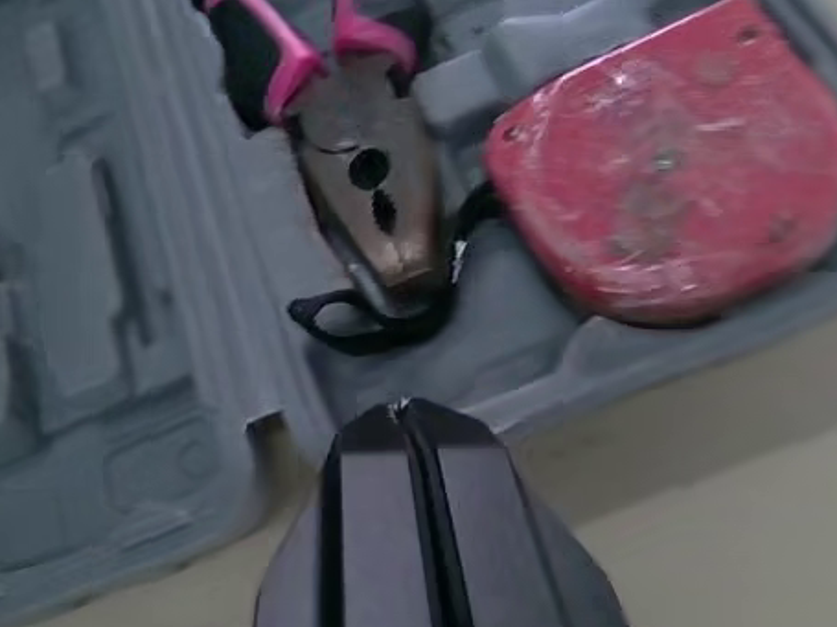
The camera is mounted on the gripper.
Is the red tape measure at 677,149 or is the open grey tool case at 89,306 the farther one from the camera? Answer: open grey tool case
